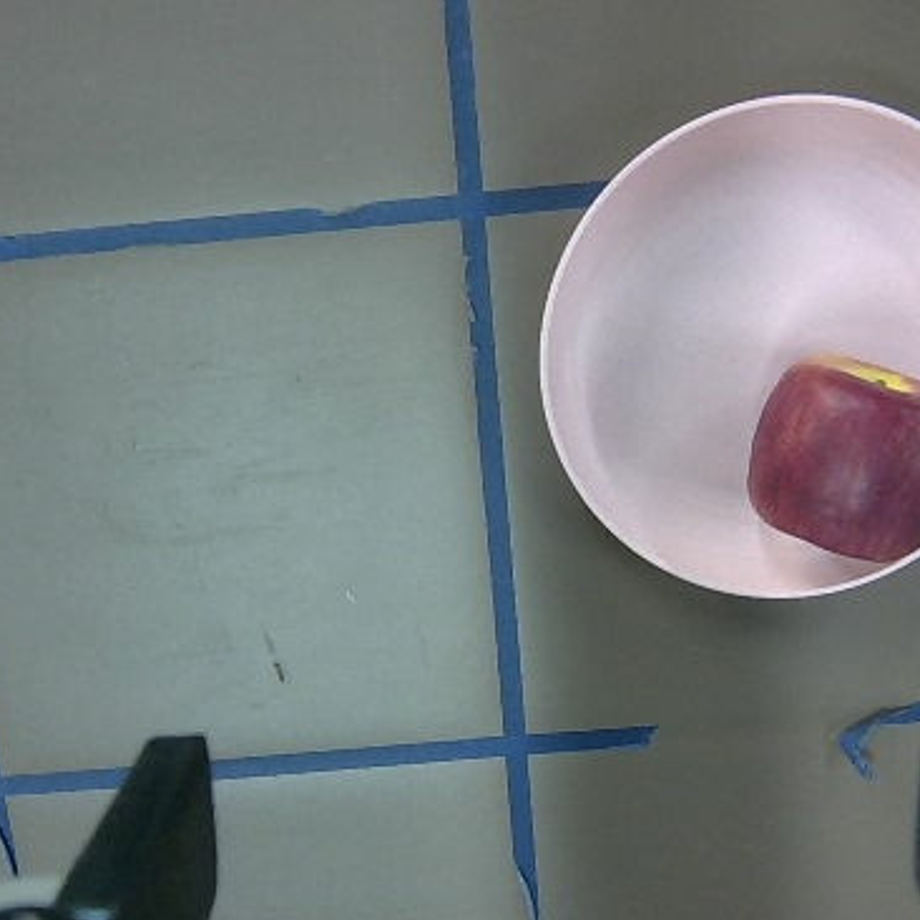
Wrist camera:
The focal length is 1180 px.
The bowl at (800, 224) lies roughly 36 cm from the fingertips.
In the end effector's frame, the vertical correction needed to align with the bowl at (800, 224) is 7 cm up.
